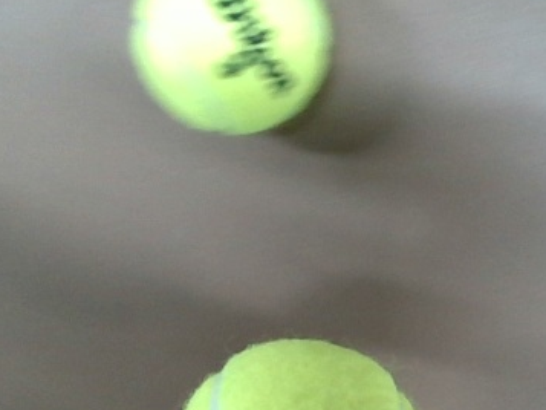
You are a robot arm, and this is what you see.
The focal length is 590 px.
Q: Of the point at [273, 323] and the point at [404, 39], which is a longer way from the camera?
A: point at [273, 323]
Q: The point at [11, 282] nearer to the lens than the point at [198, 211]?
A: No
Q: Need depth of the point at [292, 3] from the camera. In centimetres, please. Digits only.
A: 20.2
Q: Camera distance of the point at [106, 20] (centimetres)? Digits only.
A: 28.0
